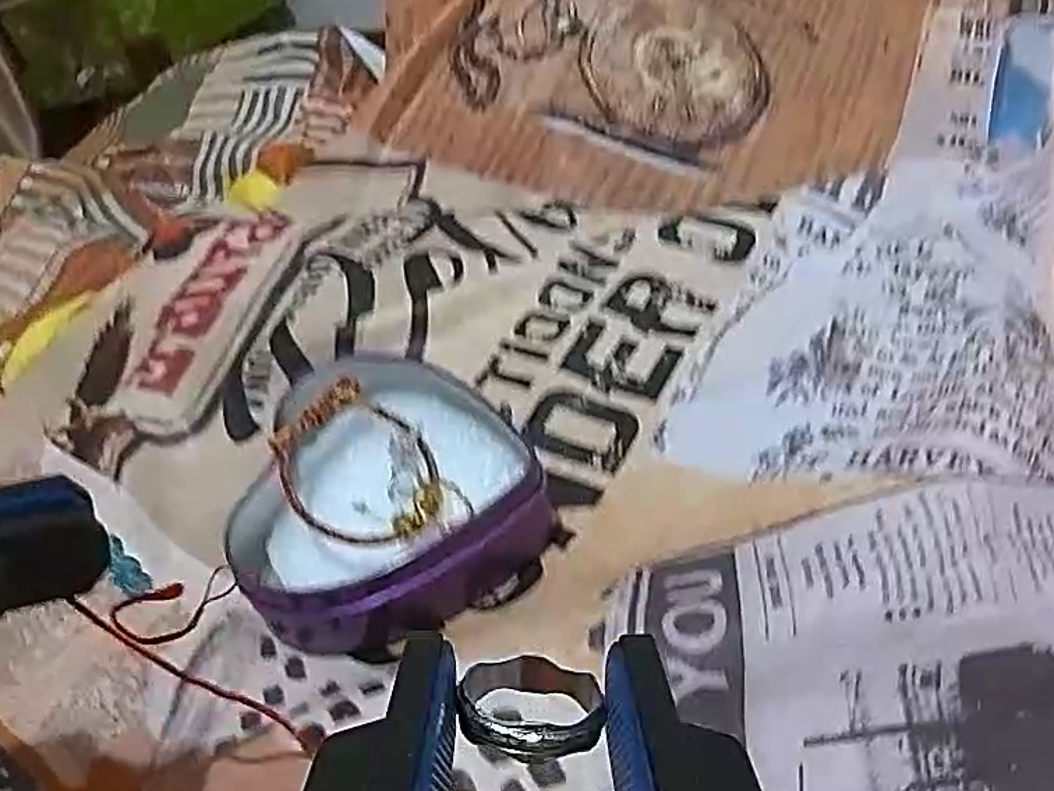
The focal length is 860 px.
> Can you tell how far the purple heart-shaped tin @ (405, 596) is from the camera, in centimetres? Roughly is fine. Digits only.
25
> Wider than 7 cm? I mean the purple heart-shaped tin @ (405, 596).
yes
